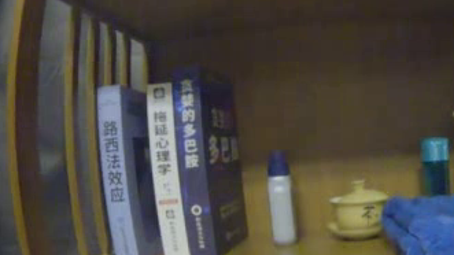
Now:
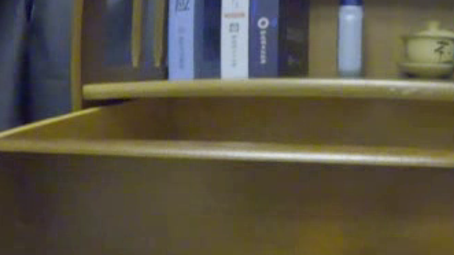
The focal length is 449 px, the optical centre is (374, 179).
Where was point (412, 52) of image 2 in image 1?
[342, 219]
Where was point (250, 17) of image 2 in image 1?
[183, 203]
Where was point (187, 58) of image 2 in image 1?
[130, 246]
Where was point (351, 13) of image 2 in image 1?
[280, 183]
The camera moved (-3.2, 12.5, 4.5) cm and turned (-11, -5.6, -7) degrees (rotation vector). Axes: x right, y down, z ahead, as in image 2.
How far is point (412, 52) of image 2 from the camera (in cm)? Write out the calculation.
In image 1: (342, 219)
Lens distortion: too large to triangulate
Depth ≈ 54.5 cm
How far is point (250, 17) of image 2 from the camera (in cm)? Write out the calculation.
In image 1: (183, 203)
Lens distortion: too large to triangulate
Depth ≈ 48.1 cm
